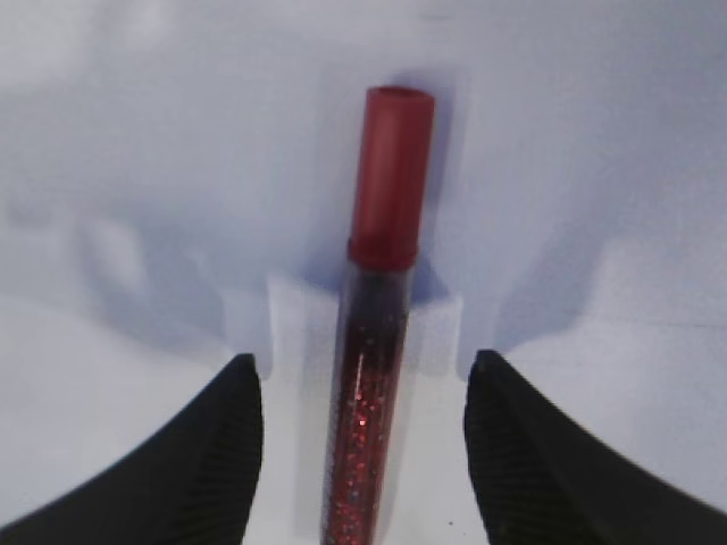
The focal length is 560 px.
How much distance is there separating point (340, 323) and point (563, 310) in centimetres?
4.8

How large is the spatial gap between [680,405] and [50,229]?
0.146m

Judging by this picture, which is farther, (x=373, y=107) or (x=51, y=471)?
(x=51, y=471)

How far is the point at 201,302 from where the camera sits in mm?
126

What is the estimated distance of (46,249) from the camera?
0.123m

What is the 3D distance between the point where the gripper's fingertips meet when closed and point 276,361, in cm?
2.3

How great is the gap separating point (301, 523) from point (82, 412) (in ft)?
0.216

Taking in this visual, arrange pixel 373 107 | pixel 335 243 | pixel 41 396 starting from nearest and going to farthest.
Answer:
pixel 373 107 → pixel 335 243 → pixel 41 396

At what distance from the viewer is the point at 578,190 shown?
109 mm

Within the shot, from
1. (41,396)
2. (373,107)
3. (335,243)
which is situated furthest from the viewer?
(41,396)

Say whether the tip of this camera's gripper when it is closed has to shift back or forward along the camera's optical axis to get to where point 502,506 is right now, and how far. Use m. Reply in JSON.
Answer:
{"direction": "back", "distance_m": 0.025}

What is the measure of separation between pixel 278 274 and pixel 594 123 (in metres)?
0.070

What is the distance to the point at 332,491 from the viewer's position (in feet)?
0.439

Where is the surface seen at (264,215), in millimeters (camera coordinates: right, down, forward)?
(-21, -7, 116)

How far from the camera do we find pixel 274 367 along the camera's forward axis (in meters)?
0.133

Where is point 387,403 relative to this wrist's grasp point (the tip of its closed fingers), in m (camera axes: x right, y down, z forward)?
(0.006, 0.008, 0.003)

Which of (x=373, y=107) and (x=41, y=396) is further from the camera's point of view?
(x=41, y=396)

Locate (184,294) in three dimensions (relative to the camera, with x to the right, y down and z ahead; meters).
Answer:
(-0.041, 0.010, 0.126)

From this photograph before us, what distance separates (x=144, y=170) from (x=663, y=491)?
10.4cm

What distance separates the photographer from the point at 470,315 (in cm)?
12.3

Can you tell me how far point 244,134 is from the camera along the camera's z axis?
0.109 meters

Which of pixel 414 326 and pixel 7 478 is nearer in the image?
pixel 414 326

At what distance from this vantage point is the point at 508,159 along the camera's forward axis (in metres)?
0.107

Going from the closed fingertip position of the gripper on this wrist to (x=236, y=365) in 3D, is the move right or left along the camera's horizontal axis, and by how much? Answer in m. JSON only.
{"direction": "left", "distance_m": 0.024}

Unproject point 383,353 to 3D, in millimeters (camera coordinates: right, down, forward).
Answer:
(4, 22, 117)

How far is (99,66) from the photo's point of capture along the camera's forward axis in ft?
0.345

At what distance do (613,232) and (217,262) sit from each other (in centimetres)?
8.3
